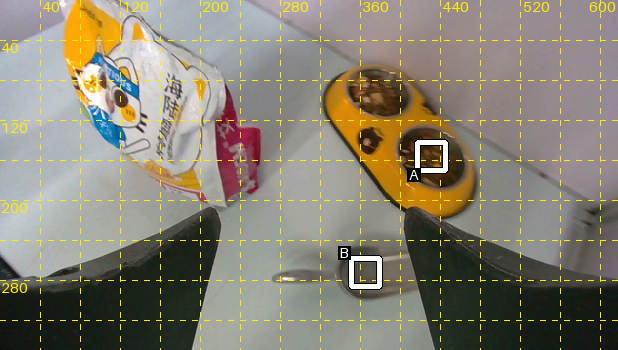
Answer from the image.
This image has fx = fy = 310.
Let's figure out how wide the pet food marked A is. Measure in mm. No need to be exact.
126 millimetres, roughly.
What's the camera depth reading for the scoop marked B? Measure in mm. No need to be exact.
Roughly 494 millimetres from the viewpoint.
